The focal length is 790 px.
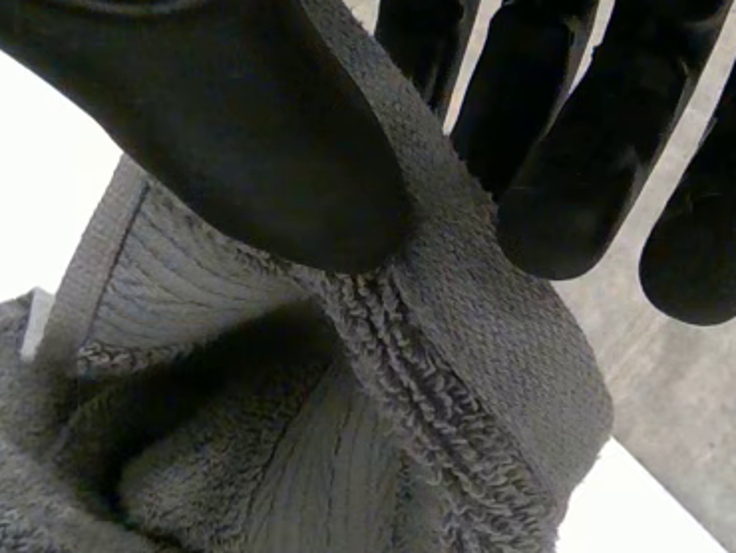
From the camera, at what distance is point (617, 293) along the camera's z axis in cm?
69.5

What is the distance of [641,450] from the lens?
660 mm

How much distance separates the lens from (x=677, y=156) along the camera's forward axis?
26.61 inches

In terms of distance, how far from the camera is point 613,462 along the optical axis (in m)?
0.63

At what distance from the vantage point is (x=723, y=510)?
61.1cm

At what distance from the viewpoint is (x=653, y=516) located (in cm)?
58.6

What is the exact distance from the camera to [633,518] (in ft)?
1.86

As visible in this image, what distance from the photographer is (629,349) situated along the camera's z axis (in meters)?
0.68
